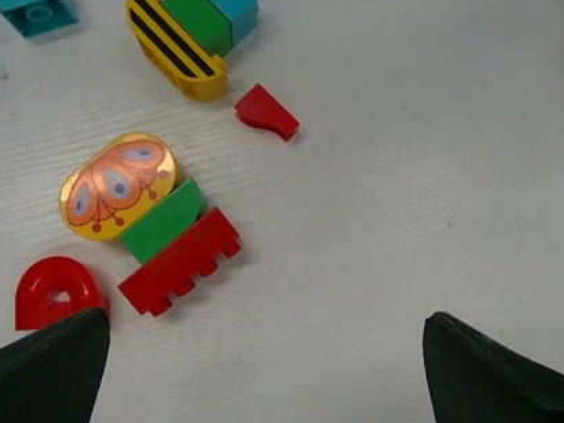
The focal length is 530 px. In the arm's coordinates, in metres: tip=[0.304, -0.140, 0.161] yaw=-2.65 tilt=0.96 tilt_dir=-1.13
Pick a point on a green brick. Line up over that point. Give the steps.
Green brick: pixel (185, 4)
Going straight down, the gripper lands at: (251, 312)
Error right in the picture ≈ -0.036 m
Error up in the picture ≈ 0.155 m
Picture right, in the arm's axes = (cos(yaw), sin(yaw)) = (cos(-2.65), sin(-2.65)) = (-0.882, -0.472)
Picture up, in the arm's axes = (-sin(yaw), cos(yaw)) = (0.472, -0.882)
Move = error right × picture right + error up × picture up = -0.036 × (-0.882, -0.472) + 0.155 × (0.472, -0.882) = (0.105, -0.120) m
Goal = tip + move = (0.304, -0.140) + (0.105, -0.120) = (0.409, -0.260) m
Distance to move = √(0.105² + (-0.120)²) = 0.159 m
Lined up to begin with (within 0.02 m)? 0.159 ≥ 0.02, so no
